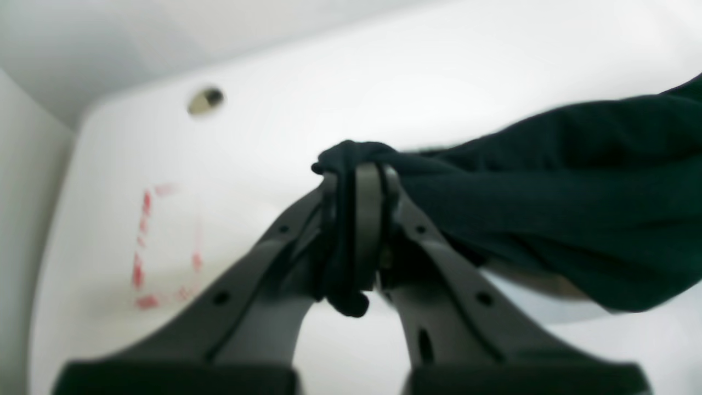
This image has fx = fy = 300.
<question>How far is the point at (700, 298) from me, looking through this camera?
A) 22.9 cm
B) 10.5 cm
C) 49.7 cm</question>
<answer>A</answer>
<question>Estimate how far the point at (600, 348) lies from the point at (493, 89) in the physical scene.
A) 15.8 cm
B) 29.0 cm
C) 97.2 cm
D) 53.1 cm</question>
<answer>B</answer>
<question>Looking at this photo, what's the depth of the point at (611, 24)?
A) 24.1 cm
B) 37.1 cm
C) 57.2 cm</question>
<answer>B</answer>
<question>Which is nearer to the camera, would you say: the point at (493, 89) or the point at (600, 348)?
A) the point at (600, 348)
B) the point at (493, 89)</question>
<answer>A</answer>
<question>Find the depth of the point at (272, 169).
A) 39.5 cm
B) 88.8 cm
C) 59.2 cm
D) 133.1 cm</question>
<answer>A</answer>
